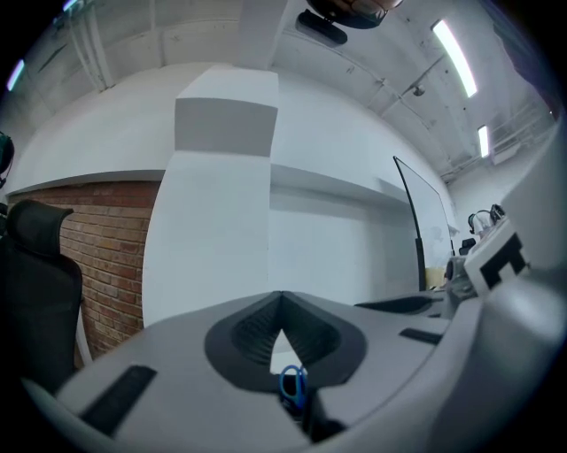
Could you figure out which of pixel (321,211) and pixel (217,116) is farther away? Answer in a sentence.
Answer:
Pixel (321,211) is more distant.
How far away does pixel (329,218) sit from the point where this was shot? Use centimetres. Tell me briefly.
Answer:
About 75.5 centimetres.
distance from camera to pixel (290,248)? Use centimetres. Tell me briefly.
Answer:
About 63.7 centimetres from the camera.
